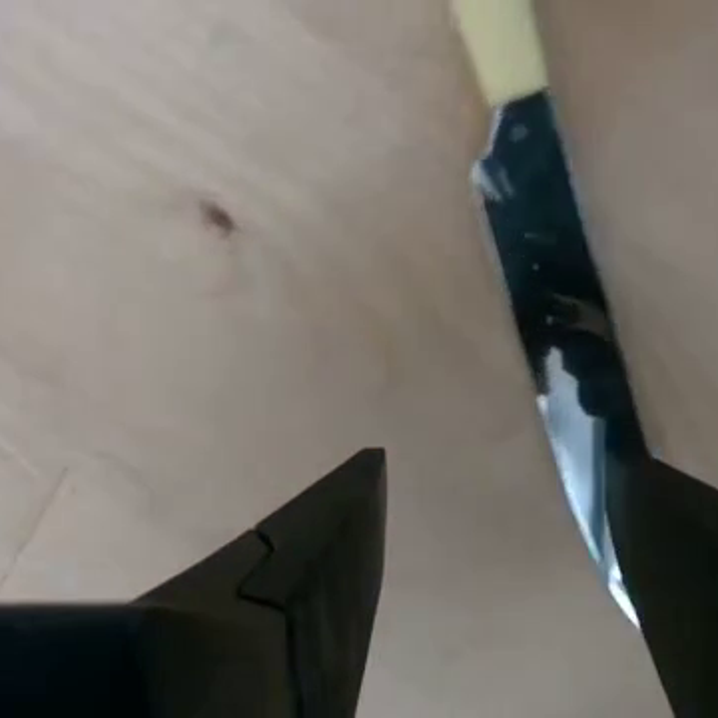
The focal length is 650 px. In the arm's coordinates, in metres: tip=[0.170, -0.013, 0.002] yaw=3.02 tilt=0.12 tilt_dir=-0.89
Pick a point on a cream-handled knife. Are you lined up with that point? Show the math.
Cream-handled knife: pixel (559, 340)
Where the gripper would land: (493, 449)
Gap right in the picture ~ 0.012 m
Gap up in the picture ~ 0.021 m
Picture right, in the arm's axes = (cos(yaw), sin(yaw)) = (cos(3.02), sin(3.02)) = (-0.993, 0.121)
Picture up, in the arm's axes = (-sin(yaw), cos(yaw)) = (-0.121, -0.993)
Move = gap right * picture right + gap up * picture up = 0.012 * (-0.993, 0.121) + 0.021 * (-0.121, -0.993) = (-0.014, -0.019) m
Target = tip + move = (0.170, -0.013) + (-0.014, -0.019) = (0.156, -0.032) m
Length of the move = sqrt((-0.014)**2 + (-0.019)**2) = 0.024 m
Lined up (within 0.02 m)? 0.024 >= 0.02, so no
